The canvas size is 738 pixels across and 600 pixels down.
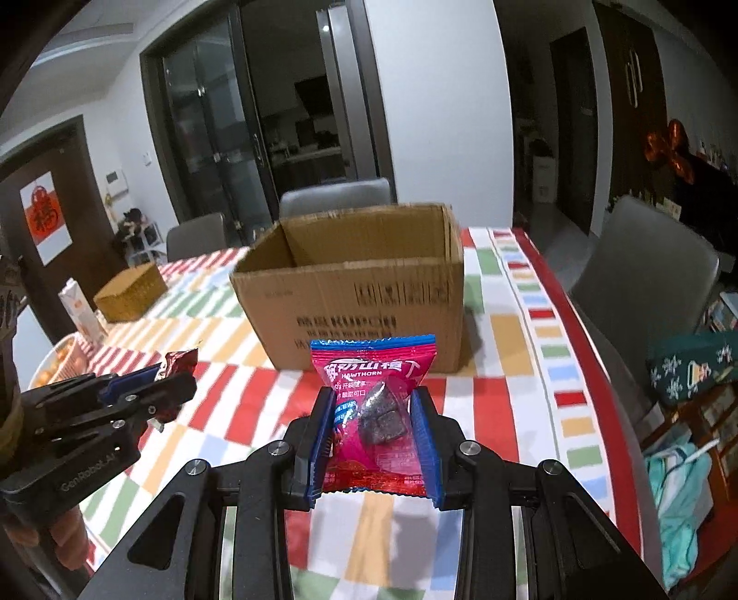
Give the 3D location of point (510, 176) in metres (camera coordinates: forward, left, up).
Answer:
(1.138, -0.666, 0.687)

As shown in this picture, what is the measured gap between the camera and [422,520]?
0.634 feet

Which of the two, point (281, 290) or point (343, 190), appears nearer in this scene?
point (281, 290)

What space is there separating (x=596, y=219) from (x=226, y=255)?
2783mm

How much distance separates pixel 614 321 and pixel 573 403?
502 millimetres

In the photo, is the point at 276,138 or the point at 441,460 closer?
the point at 441,460

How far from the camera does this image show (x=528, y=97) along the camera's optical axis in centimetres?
221.1

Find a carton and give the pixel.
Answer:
[81, 309]

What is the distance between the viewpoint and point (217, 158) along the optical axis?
141.2 cm

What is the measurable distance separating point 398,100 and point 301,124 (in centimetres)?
270.0

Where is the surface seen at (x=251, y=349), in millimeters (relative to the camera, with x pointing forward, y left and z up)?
(402, 185, -47)

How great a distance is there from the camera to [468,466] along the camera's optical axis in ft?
0.231

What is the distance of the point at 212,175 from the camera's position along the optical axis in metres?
1.503

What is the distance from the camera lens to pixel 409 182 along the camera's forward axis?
1.272 meters

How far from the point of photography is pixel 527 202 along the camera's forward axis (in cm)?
289.9

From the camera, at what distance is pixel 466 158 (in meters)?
1.138

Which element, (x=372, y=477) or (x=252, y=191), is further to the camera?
(x=252, y=191)

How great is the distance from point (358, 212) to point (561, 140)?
3.404 m

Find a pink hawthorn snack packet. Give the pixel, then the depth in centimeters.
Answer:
(374, 406), 10.4 centimeters

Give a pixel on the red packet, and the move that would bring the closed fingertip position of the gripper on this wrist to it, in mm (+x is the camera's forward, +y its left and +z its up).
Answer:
[178,363], offset (16, 122, 9)
